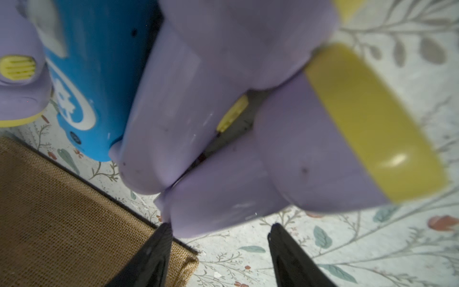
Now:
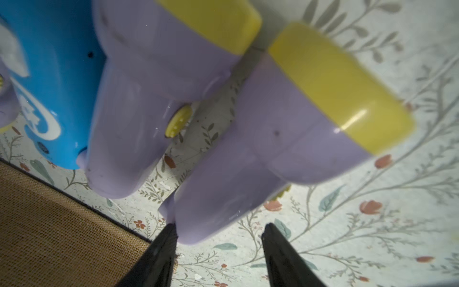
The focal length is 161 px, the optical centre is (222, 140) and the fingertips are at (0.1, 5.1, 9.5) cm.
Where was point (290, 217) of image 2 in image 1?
[334, 225]
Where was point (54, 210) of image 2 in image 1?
[79, 200]
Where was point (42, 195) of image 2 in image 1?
[68, 185]
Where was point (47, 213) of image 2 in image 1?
[72, 203]
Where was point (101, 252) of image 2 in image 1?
[124, 245]
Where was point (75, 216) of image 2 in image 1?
[99, 207]
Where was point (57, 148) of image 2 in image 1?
[90, 139]
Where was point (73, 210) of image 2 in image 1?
[96, 201]
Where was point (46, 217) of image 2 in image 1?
[72, 206]
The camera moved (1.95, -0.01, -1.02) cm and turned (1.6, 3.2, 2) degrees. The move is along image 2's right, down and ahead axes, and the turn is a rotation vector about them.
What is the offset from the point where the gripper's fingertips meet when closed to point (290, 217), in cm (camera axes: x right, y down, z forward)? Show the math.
Match in image 1: (334, 225)
Lens distortion: small
With the camera's turn undone = (334, 225) rotated by (-1.6, -3.2, -2) degrees = (326, 224)
Disparity in x = 326 − 290 = 36 px
Pixels from centre = 326 − 222 = 104 px
Depth = (focal length × move right − pixels from centre × move ahead) ÷ disparity = (161 × 1.95 − 104 × (-1.02)) ÷ 36 = (313.95 − (-106.08)) ÷ 36 = 420.03 ÷ 36 = 11.7 cm
Right of the camera ≈ 4.9 cm
Down from the camera ≈ 5.2 cm
From the fingertips = (right, down, depth) − fingertips = (4.9, 5.2, 11.7) − (0.1, 5.1, 9.5) = (4.8, 0.1, 2.2) cm
Between the fingers? no
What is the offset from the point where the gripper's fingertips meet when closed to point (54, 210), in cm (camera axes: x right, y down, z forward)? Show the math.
Match in image 1: (79, 200)
Lens distortion: small
With the camera's turn undone = (79, 200) rotated by (-1.6, -3.2, -2) degrees = (63, 214)
Disparity in x = 63 − 54 = 9 px, too small to triangulate
Depth ≈ 17.3 cm
Right of the camera ≈ -18.0 cm
Down from the camera ≈ 7.0 cm
From the fingertips = (right, down, depth) − fingertips = (-18.0, 7.0, 17.3) − (0.1, 5.1, 9.5) = (-18.1, 1.9, 7.8) cm
Between the fingers? no
